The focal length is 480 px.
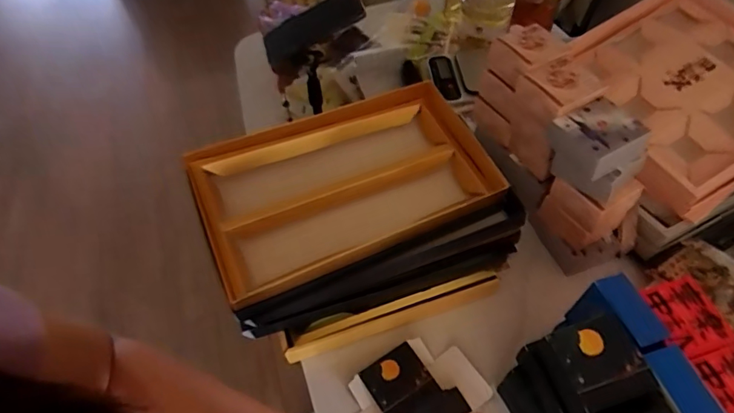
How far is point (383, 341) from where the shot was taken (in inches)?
28.29

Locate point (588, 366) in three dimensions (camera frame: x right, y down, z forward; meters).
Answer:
(0.230, 0.166, 0.501)

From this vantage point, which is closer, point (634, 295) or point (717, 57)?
point (634, 295)

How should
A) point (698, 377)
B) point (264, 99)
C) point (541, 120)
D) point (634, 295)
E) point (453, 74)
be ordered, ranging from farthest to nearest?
1. point (264, 99)
2. point (453, 74)
3. point (541, 120)
4. point (634, 295)
5. point (698, 377)

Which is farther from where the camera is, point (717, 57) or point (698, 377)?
point (717, 57)

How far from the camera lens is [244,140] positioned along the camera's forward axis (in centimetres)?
66.9

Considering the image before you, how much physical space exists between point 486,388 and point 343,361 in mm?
203

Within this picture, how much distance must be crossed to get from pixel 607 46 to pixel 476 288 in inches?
18.95

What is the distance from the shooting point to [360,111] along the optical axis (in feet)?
2.347

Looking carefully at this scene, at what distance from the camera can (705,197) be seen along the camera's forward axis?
2.223 feet

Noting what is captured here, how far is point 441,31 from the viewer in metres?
1.037

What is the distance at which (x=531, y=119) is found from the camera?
2.335ft

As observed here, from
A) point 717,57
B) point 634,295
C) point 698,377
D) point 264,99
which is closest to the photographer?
point 698,377

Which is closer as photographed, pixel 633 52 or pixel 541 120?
pixel 541 120

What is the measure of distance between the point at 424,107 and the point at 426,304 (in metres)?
0.298

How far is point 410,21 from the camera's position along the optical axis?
1.027 metres

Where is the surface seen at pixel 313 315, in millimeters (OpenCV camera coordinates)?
(-74, 151, 670)

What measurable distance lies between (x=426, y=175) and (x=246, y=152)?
25.9 cm

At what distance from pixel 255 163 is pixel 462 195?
307 millimetres

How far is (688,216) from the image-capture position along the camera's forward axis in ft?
2.249

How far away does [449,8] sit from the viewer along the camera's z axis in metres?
1.052

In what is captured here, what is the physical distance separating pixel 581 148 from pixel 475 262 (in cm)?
21.1

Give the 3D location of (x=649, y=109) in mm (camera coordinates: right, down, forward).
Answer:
(445, -153, 759)
